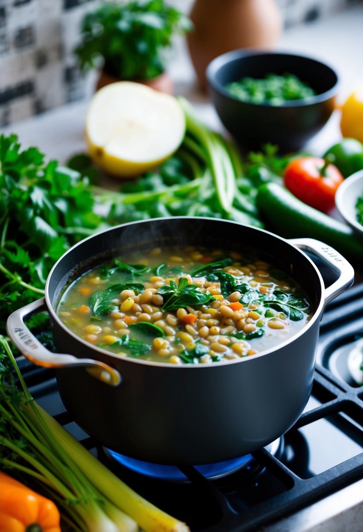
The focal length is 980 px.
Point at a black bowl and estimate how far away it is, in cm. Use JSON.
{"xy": [267, 115], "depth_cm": 118.7}
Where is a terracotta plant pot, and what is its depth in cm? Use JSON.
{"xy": [151, 82], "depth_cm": 128.4}
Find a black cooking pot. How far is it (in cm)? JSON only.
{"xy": [183, 389], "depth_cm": 75.3}
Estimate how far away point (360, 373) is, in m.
0.92
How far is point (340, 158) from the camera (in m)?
1.15
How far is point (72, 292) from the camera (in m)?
0.87
